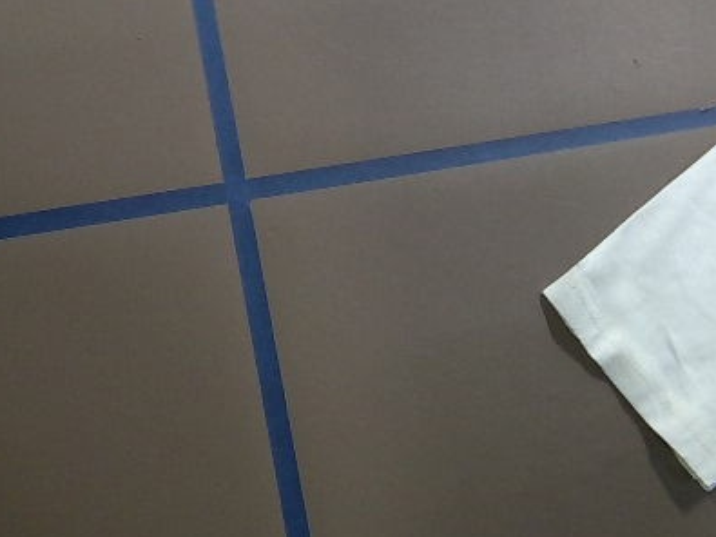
The camera sees the point at (138, 530) at a depth of 35.1 centimeters.
The scene depth at the point at (60, 385) is 35.7 centimeters.
The direct distance between the point at (387, 289) and the point at (111, 517) works out to 15.2 centimeters.
The distance from the camera to the point at (111, 517) comes out to 35.0 centimeters.
Measured from the camera, the point at (191, 222) is 37.6 centimeters away.
